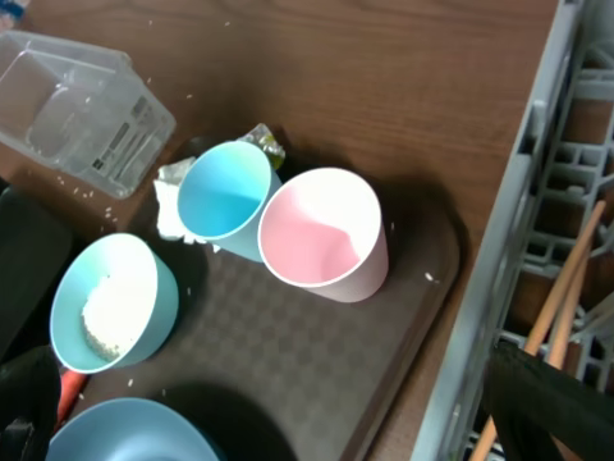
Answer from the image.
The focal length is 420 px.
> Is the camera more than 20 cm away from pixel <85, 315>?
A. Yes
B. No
A
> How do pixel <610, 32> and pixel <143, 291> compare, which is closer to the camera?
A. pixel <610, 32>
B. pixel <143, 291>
A
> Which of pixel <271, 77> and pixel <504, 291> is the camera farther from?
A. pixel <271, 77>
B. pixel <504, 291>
A
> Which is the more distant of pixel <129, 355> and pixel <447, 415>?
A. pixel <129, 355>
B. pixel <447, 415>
A
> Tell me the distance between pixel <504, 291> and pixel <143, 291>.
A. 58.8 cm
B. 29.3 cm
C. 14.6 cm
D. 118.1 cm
B
